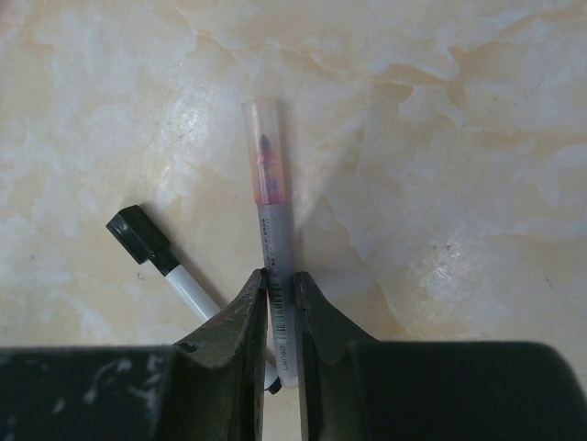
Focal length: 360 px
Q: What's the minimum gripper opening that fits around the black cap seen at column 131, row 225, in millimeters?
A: ~16mm
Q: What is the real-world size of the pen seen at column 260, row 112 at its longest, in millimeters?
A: ~122mm
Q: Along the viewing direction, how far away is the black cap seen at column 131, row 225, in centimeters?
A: ~15.1cm
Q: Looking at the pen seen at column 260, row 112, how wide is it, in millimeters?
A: ~11mm
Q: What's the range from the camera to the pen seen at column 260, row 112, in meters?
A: ~0.137m
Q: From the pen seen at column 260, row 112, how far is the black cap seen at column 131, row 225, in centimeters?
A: ~7.2cm
